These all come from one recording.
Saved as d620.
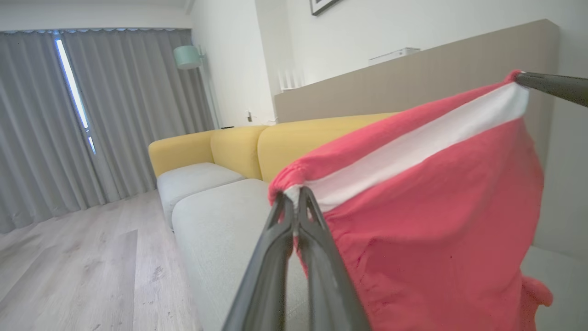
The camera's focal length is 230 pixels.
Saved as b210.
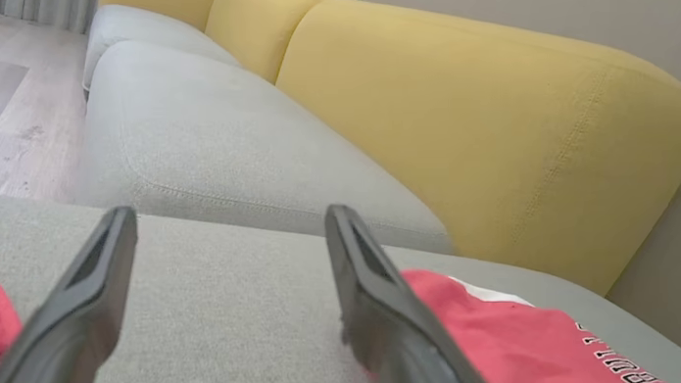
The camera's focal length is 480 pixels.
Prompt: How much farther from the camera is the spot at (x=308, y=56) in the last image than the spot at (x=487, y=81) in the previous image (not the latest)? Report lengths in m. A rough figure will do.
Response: 0.8 m.

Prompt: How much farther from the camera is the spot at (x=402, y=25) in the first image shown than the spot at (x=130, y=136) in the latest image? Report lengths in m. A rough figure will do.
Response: 0.4 m.

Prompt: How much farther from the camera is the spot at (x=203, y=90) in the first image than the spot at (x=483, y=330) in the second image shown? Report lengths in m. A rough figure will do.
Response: 2.8 m.

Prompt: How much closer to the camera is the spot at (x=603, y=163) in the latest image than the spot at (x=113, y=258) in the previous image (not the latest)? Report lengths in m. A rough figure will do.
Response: 0.6 m.

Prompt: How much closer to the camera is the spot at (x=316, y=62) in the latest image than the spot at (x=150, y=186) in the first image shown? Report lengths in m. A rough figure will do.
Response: 1.5 m.

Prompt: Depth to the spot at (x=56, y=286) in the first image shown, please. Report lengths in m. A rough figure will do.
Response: 1.2 m.

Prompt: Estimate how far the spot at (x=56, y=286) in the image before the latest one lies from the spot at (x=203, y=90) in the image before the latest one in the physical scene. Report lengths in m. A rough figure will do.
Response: 2.7 m.

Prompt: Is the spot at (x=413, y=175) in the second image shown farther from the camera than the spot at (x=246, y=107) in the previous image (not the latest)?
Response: No.

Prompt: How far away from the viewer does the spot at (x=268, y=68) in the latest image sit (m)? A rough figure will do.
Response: 1.7 m.

